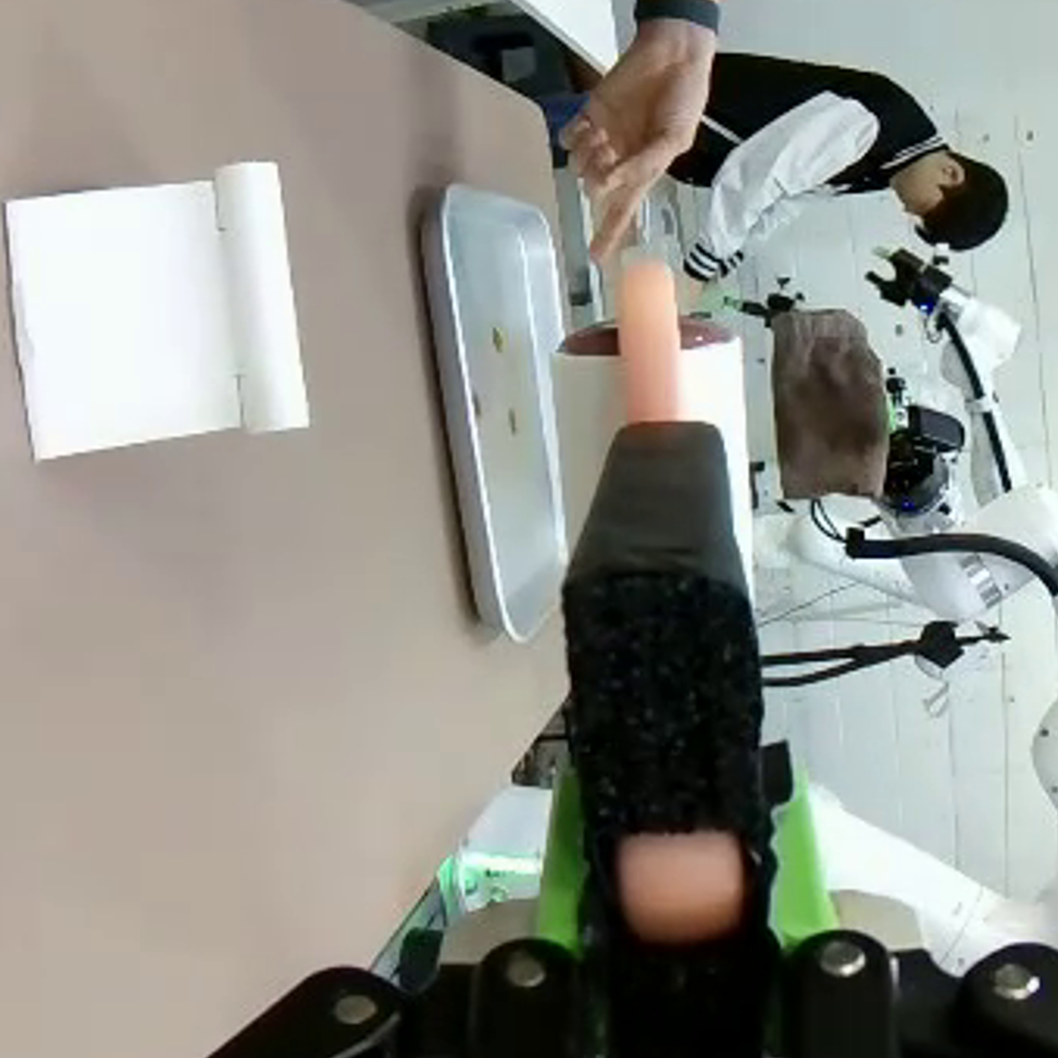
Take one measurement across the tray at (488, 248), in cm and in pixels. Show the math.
Real size ≈ 36.9 cm
Opposite edges: (484, 195), (524, 639)
Size in the image = √((524 - 484)² + (639 - 195)²) = 446 px
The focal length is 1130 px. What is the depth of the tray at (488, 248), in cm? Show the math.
Distance = focal length × real size / size in the image = 1130 × 36.9 / 446 = 93.5 cm
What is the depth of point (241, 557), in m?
0.549
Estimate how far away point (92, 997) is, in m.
0.391
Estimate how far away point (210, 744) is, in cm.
50.5
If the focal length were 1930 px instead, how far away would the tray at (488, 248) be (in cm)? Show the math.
Distance = focal length × real size / size in the image = 1930 × 36.9 / 446 = 159.7 cm
